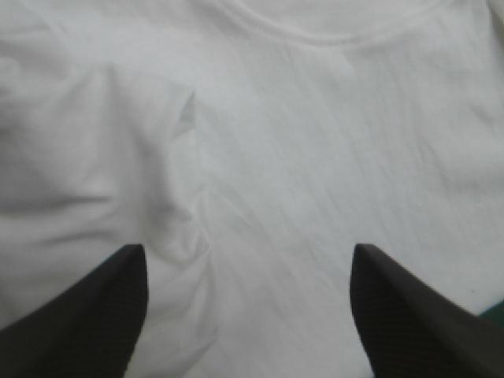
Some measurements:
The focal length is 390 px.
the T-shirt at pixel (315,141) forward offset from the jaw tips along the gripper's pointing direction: 8 cm
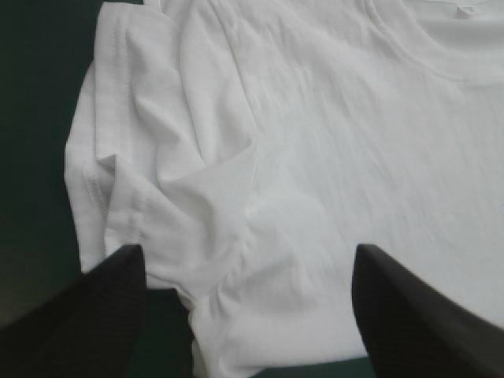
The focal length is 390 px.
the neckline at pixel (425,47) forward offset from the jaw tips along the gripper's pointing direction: 19 cm
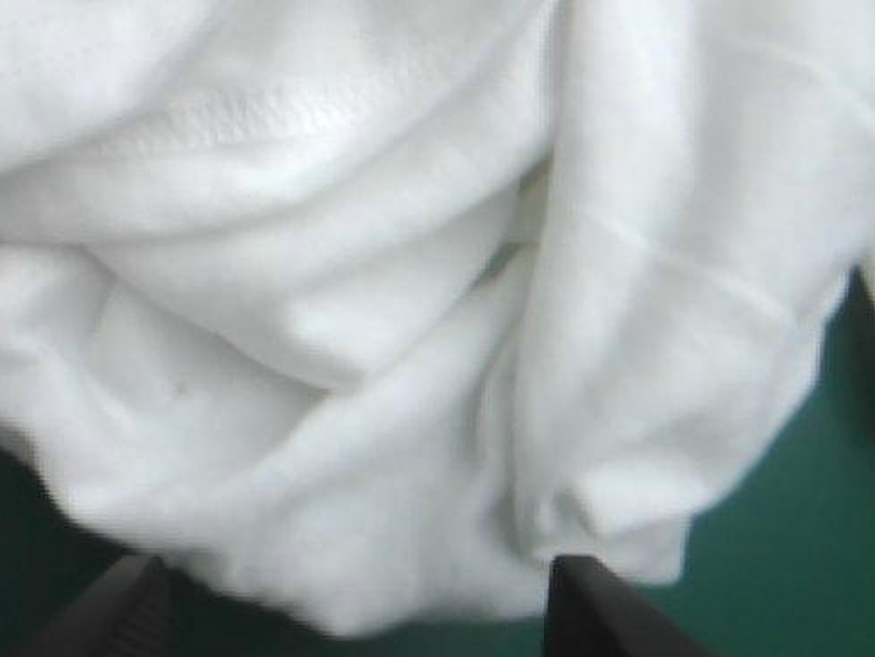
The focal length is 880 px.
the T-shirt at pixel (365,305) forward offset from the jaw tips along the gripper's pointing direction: 4 cm
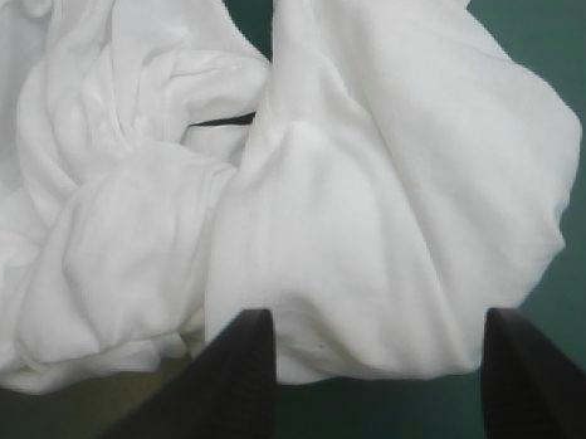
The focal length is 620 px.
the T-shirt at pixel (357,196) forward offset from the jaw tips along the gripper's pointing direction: 10 cm
